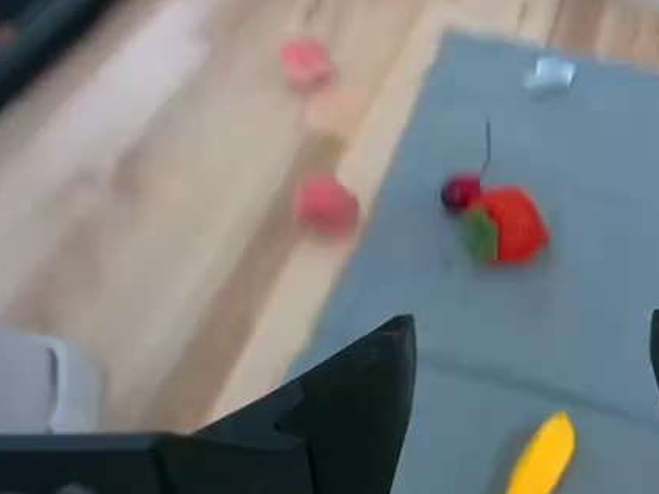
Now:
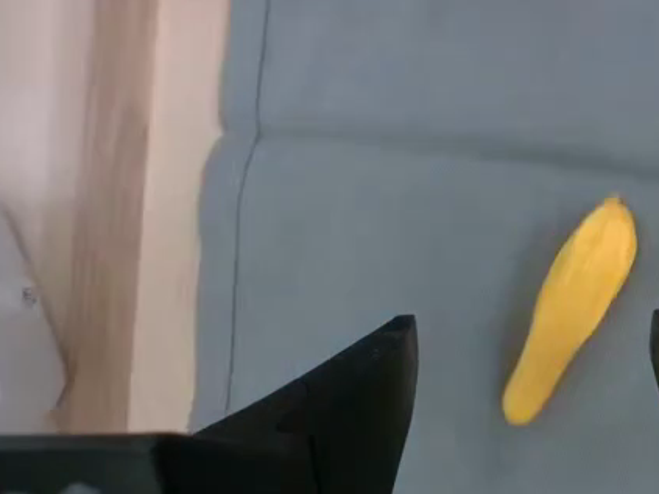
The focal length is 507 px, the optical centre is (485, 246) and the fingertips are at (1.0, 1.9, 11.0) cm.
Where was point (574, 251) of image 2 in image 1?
[539, 439]
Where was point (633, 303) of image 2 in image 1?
[569, 488]
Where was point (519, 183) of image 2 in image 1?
[505, 397]
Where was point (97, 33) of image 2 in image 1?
[238, 269]
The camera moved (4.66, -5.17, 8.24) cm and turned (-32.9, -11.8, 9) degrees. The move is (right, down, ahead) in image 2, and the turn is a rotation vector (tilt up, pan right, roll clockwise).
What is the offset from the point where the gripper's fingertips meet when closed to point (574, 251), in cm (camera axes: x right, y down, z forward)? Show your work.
In image 1: (539, 439)
Lens distortion: small
Without the rotation = (539, 439) rotated by (32.9, 11.8, -9) degrees = (653, 120)
Disparity in y = 120 − 251 = -131 px
Pixels from centre = 120 − 246 = -126 px
Depth = (focal length × move down − pixels from centre × move ahead) / disparity = (507 × (-5.17) − (-126) × 8.24) / (-131) = (-2621.19 − (-1038.24)) / (-131) = -1582.95 / (-131) = 12.1 cm
Right of the camera = (x − centre x) × depth / focal length = (574 − 485) × 12.1 / 507 = 2.1 cm
Down from the camera = (y − centre y) × depth / focal length = (251 − 246) × 12.1 / 507 = 0.1 cm
Offset = (right, down, depth) − fingertips = (2.1, 0.1, 12.1) − (1.0, 1.9, 11.0) = (1.1, -1.8, 1.1) cm
If I closed now, would that point be between the fingertips? no
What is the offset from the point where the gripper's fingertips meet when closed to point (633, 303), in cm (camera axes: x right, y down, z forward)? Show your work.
In image 1: (569, 488)
Lens distortion: small
Without the rotation = (569, 488) rotated by (32.9, 11.8, -9) degrees = (685, 161)
Disparity in y = 161 − 303 = -142 px
Pixels from centre = 161 − 246 = -85 px
Depth = (focal length × move down − pixels from centre × move ahead) / disparity = (507 × (-5.17) − (-85) × 8.24) / (-142) = (-2621.19 − (-700.4)) / (-142) = -1920.79 / (-142) = 13.5 cm
Right of the camera = (x − centre x) × depth / focal length = (633 − 485) × 13.5 / 507 = 3.9 cm
Down from the camera = (y − centre y) × depth / focal length = (303 − 246) × 13.5 / 507 = 1.5 cm
Offset = (right, down, depth) − fingertips = (3.9, 1.5, 13.5) − (1.0, 1.9, 11.0) = (2.9, -0.4, 2.5) cm
If I closed now, would that point be between the fingertips? no
